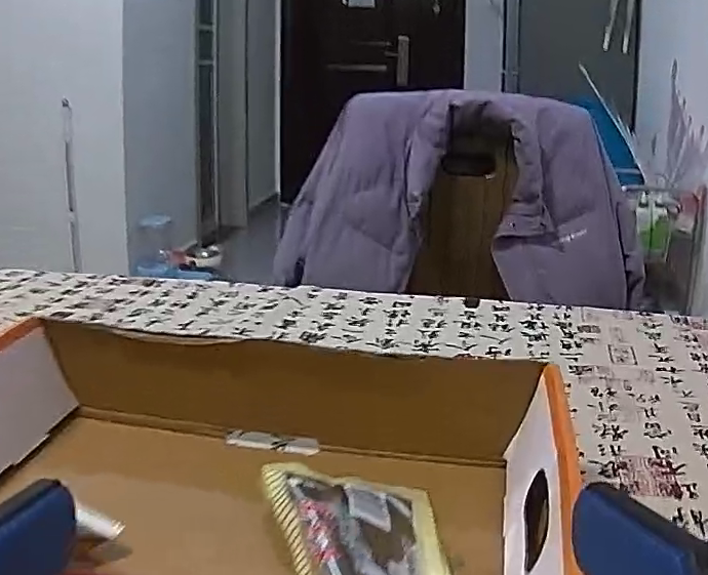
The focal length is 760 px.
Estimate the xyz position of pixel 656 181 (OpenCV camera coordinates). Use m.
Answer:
(1.050, -0.370, 2.497)

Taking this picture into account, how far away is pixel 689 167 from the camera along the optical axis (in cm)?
209.4

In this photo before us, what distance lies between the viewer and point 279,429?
1.486ft

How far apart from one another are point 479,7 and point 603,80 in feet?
5.866

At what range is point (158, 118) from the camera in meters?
3.116

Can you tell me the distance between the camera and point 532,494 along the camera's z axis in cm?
34.8

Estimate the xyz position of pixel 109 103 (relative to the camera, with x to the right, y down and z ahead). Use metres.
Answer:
(-0.922, -0.705, 2.739)

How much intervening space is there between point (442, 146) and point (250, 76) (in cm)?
327.2

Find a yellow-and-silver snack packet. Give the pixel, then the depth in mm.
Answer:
(361, 538), 333 mm

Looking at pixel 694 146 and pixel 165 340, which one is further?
pixel 694 146

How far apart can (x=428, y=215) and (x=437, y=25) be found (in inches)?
141.34

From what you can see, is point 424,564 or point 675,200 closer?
point 424,564

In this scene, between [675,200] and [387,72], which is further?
[387,72]

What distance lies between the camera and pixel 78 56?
8.851 ft

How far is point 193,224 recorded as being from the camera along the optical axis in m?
3.631

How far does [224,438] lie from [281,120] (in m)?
4.525

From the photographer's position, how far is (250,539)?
364mm

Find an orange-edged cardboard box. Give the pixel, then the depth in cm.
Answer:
[556,420], 34.8 cm

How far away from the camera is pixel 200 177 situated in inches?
148.95
